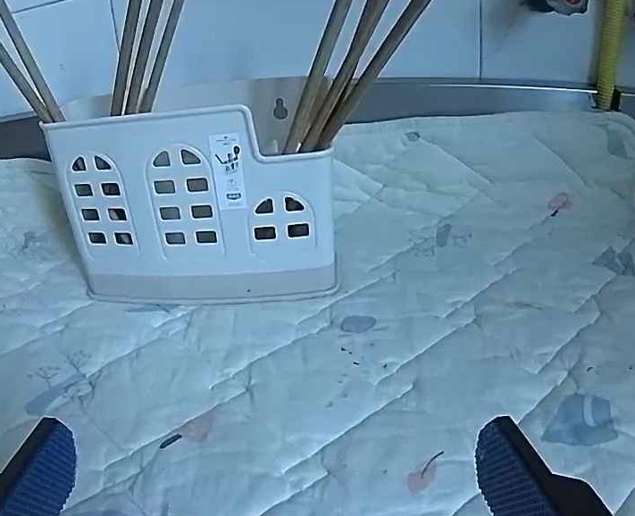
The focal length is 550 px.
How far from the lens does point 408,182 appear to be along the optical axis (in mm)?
482

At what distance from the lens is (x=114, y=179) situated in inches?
13.53

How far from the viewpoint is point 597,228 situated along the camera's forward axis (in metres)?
0.446

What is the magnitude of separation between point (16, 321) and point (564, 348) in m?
0.390

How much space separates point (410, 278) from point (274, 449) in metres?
0.179

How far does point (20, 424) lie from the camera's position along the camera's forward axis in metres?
0.285

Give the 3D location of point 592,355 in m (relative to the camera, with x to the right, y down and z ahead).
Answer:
(0.173, 0.059, 0.310)

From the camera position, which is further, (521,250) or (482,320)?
(521,250)

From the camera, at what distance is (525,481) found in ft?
0.266

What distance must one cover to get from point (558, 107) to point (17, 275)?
0.505 metres

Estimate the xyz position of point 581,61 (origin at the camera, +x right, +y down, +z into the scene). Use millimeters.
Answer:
(250, -184, 450)

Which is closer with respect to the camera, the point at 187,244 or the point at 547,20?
the point at 187,244

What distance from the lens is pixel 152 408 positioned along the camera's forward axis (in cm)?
29.9

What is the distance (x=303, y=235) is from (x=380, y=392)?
0.393ft

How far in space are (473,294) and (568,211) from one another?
0.166 metres

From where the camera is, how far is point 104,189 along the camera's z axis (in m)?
0.349

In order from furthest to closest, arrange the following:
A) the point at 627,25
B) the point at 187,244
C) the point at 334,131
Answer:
the point at 627,25
the point at 187,244
the point at 334,131

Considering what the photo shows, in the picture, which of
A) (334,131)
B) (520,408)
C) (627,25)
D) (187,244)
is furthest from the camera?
(627,25)

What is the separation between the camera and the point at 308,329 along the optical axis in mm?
355

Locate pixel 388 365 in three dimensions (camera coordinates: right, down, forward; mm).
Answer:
(43, 64, 322)

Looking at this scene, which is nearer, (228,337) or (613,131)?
(228,337)

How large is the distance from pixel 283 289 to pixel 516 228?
0.698 ft

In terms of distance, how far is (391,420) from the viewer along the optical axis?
0.933 feet
